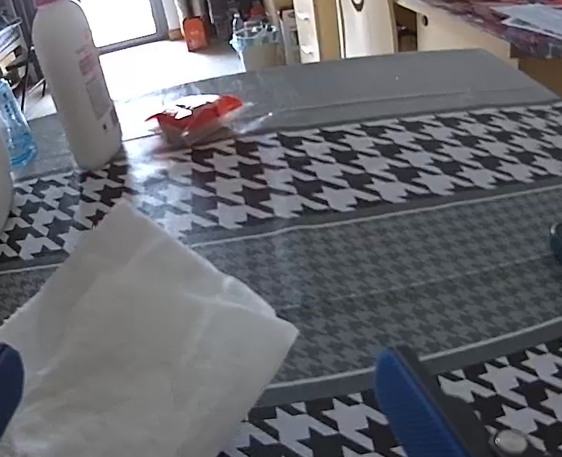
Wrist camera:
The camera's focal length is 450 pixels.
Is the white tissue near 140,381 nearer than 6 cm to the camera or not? No
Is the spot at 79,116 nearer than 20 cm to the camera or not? No
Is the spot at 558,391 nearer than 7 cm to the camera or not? No
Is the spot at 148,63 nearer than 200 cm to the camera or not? No
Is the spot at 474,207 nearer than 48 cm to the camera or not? Yes
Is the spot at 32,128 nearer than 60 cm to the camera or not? Yes
